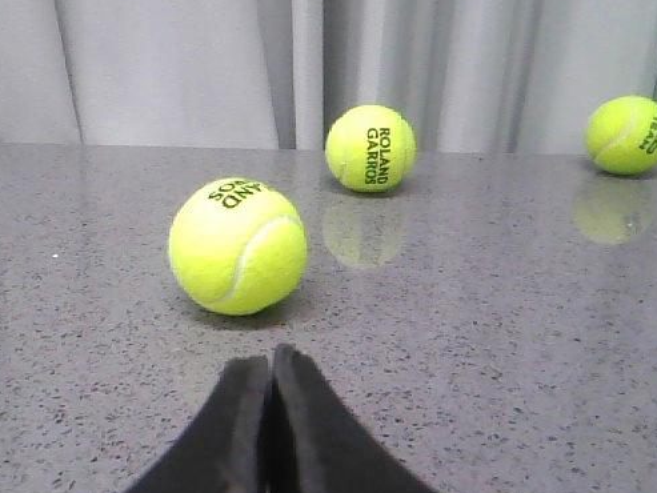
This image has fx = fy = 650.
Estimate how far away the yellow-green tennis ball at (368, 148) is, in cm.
49.8
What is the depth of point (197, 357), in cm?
29.8
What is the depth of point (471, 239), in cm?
43.3
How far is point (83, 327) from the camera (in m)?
0.324
